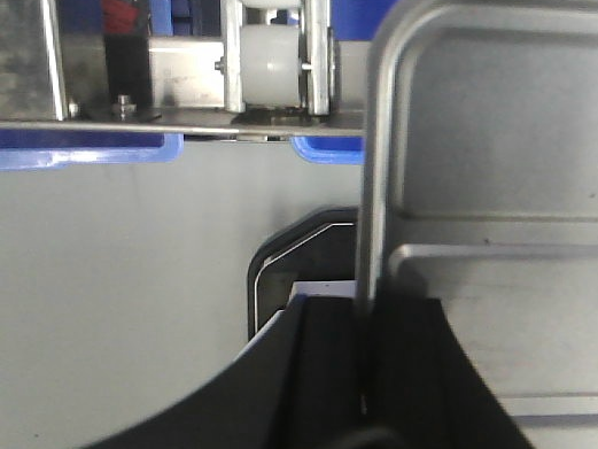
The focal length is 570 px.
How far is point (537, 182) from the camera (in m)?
0.127
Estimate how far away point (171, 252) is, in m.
0.954
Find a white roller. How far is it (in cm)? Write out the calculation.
Position in the image: (269, 47)
Edge pixels: (270, 25), (270, 105)
Size in pixels = 105 - 25 = 80 px
Real size ≈ 3.2 cm
Distance from the camera = focal length × real size / size in pixels = 570 × 3.2 / 80 = 22.8 cm
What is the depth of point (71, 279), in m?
0.955
